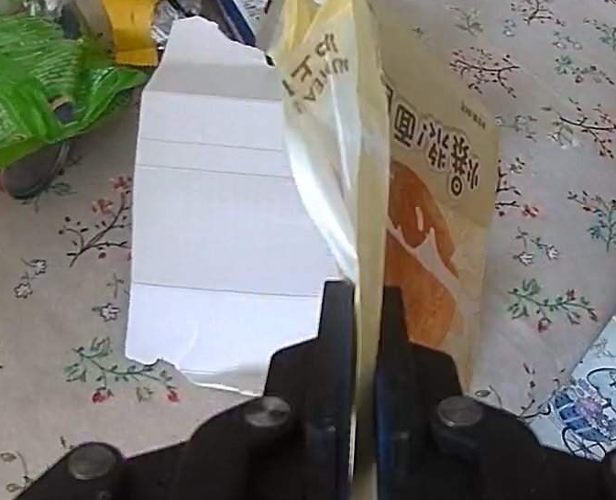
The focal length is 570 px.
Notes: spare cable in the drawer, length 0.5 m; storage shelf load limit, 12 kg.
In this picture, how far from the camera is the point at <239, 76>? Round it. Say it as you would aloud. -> twenty-seven centimetres
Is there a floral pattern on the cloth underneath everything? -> Yes, there is.
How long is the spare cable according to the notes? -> The spare cable is 0.5 m long.
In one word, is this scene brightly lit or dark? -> Bright
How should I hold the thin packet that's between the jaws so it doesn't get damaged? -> Grip it gently and evenly, since the thin packaging can crumple or tear.
